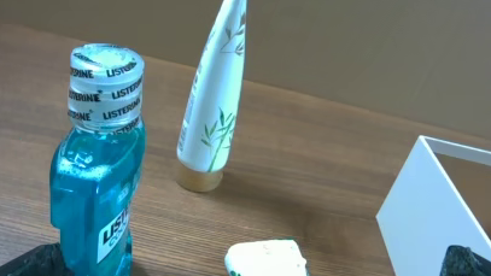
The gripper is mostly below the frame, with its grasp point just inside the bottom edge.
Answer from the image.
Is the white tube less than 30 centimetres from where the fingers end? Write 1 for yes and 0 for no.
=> 1
